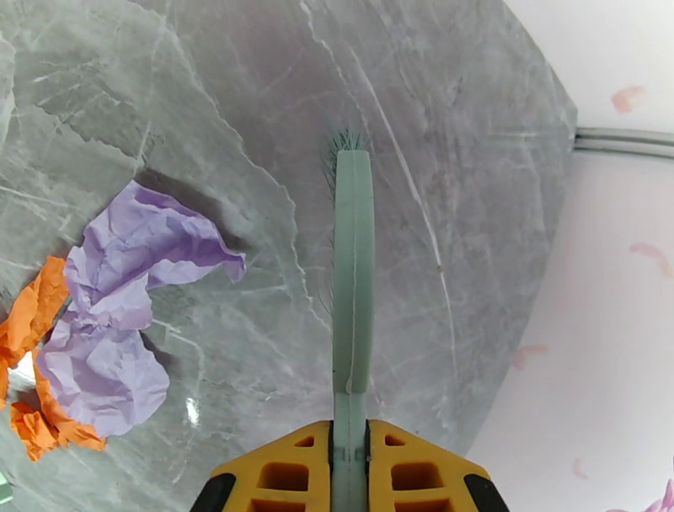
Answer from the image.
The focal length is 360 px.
distance from camera to the surface at (354, 56)?
approx. 8.4 in
What depth does the camera see the surface at (151, 370) at?
approx. 7.1 in
The surface at (379, 369) is how far from the surface at (354, 56)?
approx. 9.3 in
